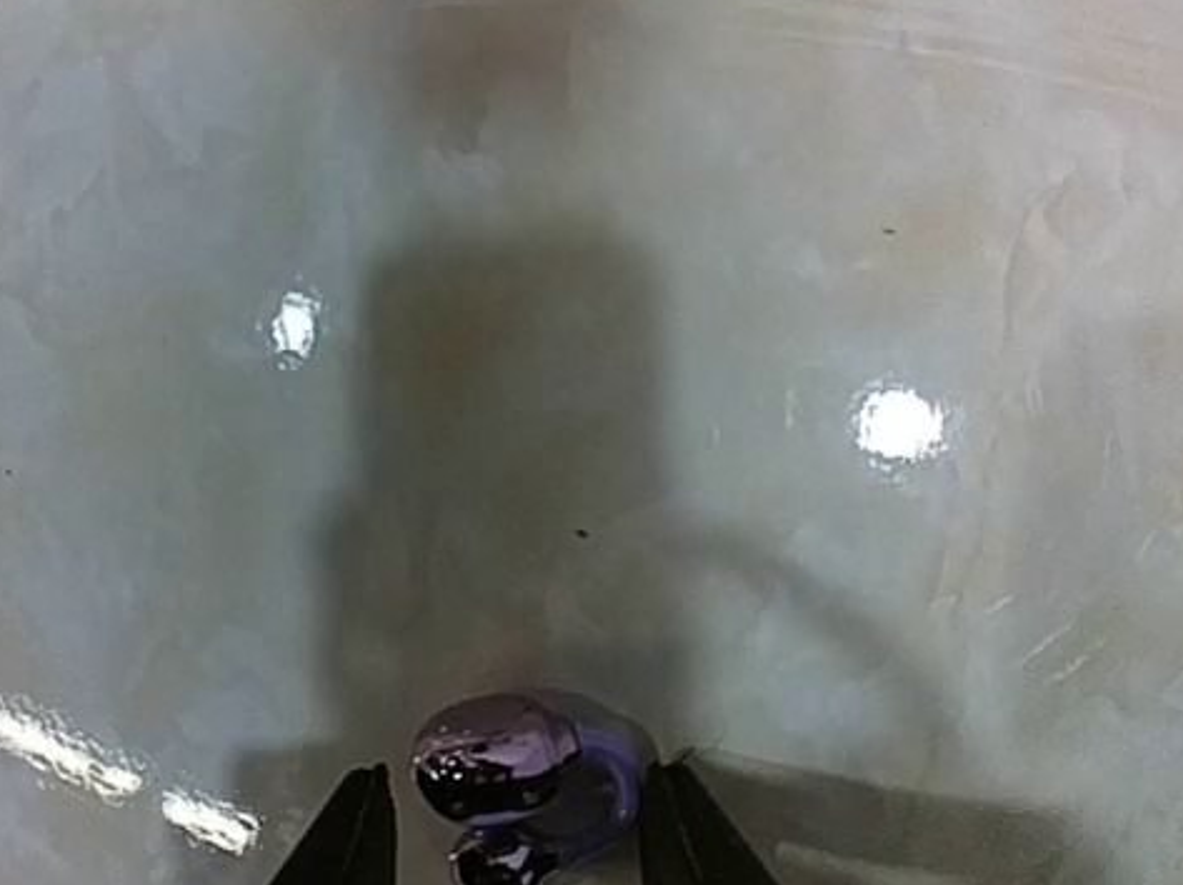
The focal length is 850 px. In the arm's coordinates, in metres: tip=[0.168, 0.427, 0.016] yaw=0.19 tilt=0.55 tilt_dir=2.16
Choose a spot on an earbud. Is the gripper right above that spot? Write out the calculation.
Earbud: pixel (543, 783)
Where the gripper would land: (516, 805)
Gap right in the image ≈ 0.005 m
Gap up in the image ≈ 0.006 m
Image right, in the arm's axes = (cos(yaw), sin(yaw)) = (cos(0.19), sin(0.19)) = (0.982, 0.189)
Image up, in the arm's axes = (-sin(yaw), cos(yaw)) = (-0.189, 0.982)
Move = gap right · image right + gap up · image up = 0.005 · (0.982, 0.189) + 0.006 · (-0.189, 0.982) = (0.004, 0.007) m
Goal = tip + move = (0.168, 0.427) + (0.004, 0.007) = (0.172, 0.434) m
Distance to move = √(0.004² + 0.007²) = 0.008 m
Lined up (within 0.02 m)? 0.008 < 0.02, so yes
